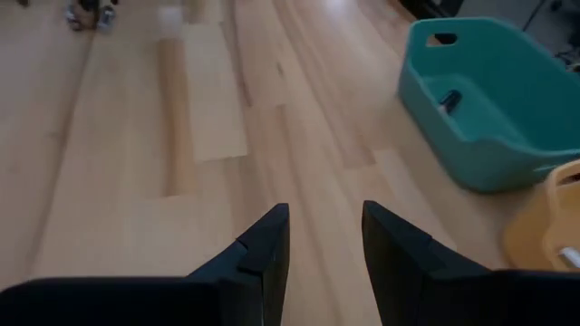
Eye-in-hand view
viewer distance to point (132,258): 176 mm.
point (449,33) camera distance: 269 mm.
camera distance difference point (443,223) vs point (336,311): 38 mm.
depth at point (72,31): 312 mm.
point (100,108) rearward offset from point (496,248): 53 mm.
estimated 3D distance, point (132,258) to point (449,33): 313 mm.
